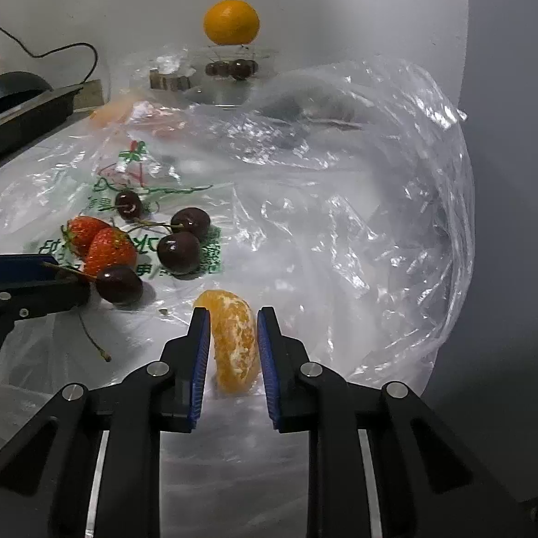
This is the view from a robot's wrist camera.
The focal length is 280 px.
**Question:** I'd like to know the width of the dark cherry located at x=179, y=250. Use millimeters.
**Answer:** 27 millimeters

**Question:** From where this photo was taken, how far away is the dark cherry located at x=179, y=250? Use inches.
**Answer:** 6.8 inches

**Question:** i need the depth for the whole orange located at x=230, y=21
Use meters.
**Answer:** 0.350 meters

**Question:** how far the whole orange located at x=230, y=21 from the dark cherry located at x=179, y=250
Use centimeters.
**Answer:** 39.3 centimeters

